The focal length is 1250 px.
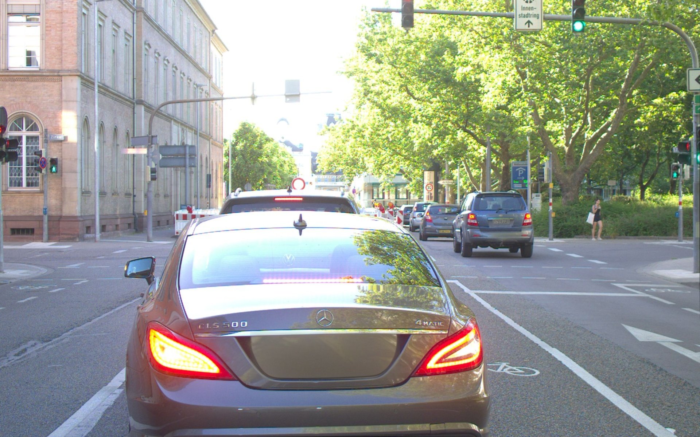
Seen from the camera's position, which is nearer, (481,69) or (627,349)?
(627,349)

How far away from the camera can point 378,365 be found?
5.77 m

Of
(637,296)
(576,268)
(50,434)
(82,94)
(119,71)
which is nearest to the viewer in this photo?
(50,434)

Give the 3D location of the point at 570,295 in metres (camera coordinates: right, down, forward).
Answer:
(3.67, 1.33, 20.61)

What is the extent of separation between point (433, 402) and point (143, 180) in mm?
51355

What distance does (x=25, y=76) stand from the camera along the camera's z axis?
145ft

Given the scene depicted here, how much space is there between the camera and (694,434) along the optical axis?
8.28 metres

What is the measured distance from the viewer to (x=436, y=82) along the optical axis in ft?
238

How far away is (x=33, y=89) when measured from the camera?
4435 cm

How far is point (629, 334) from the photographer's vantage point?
14540mm

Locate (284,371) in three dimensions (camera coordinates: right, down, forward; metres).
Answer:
(-0.29, 0.72, 5.72)

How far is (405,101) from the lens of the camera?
241 ft

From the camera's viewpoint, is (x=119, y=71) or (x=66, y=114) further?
(x=119, y=71)

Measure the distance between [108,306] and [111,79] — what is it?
1286 inches

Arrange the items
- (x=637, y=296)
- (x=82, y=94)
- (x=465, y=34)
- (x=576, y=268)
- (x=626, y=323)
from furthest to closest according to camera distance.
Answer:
1. (x=465, y=34)
2. (x=82, y=94)
3. (x=576, y=268)
4. (x=637, y=296)
5. (x=626, y=323)

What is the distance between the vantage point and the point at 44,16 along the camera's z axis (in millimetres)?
44873

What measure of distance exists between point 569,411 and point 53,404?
3.86m

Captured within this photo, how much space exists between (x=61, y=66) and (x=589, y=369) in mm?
35678

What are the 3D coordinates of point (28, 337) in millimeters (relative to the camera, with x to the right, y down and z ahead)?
(-3629, 1389, 14199)

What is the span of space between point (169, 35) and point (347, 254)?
5615 centimetres

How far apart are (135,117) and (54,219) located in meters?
10.8

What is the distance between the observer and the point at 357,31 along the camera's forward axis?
233 feet

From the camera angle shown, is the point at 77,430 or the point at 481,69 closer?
the point at 77,430
